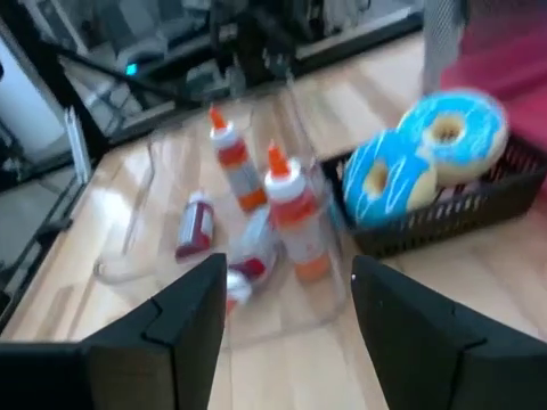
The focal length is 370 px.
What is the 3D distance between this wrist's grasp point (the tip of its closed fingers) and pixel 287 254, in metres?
0.20

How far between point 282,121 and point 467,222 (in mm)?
357

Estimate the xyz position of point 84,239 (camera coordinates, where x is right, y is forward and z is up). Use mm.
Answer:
(-261, 497, -48)

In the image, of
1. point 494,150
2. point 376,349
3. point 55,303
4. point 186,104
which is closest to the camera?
point 376,349

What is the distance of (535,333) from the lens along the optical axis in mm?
230

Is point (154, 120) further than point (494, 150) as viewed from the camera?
Yes

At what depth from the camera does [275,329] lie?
28.9 centimetres

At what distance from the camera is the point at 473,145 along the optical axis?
0.29 m

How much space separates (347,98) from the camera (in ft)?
1.92

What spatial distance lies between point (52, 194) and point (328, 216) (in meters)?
0.58

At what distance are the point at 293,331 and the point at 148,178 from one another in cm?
40.0

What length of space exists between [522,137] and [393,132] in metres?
0.10

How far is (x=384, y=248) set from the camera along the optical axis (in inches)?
11.90

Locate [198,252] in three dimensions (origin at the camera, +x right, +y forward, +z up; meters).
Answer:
(-0.073, 0.355, -0.046)

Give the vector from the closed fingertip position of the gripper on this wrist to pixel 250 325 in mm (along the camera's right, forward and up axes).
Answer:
(-24, 189, -79)

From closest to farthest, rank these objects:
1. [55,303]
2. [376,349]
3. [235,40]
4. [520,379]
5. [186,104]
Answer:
[520,379] < [376,349] < [55,303] < [235,40] < [186,104]

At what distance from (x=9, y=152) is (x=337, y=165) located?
2.637 ft

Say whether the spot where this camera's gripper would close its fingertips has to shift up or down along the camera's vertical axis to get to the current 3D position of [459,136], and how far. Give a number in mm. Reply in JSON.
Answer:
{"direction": "up", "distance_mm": 73}

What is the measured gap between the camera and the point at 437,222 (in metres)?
0.29

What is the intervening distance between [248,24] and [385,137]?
31.6 centimetres

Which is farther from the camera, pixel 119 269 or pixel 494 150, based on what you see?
pixel 119 269

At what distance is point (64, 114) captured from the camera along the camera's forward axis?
696 millimetres

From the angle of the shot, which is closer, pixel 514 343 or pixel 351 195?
pixel 514 343

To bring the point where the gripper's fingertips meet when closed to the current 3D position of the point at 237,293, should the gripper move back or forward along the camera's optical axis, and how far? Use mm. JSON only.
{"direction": "forward", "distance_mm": 186}

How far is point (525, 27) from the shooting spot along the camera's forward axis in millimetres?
405

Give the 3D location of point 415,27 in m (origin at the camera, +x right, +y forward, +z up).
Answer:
(0.265, 0.704, 0.332)

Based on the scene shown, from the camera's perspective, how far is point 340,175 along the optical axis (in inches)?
14.49
